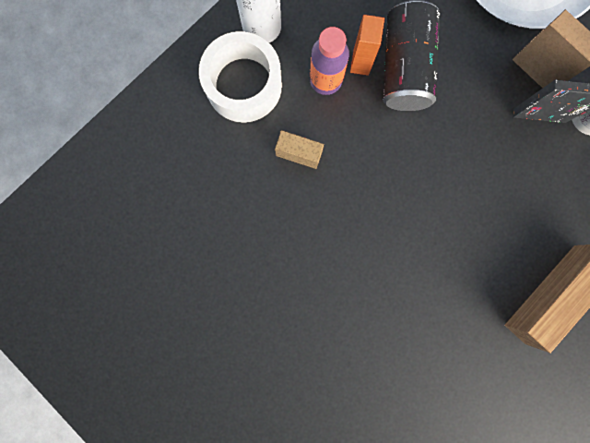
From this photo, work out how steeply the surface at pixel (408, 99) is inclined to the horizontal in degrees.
89°.
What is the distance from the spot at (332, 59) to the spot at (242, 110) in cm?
12.5 centimetres.
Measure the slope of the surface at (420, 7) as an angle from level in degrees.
3°.
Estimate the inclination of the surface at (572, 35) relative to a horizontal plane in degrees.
1°.
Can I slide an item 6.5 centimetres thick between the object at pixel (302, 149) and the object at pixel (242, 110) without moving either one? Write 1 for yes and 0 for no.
0
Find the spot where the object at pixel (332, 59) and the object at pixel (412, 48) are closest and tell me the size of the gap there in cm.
5.1 centimetres.
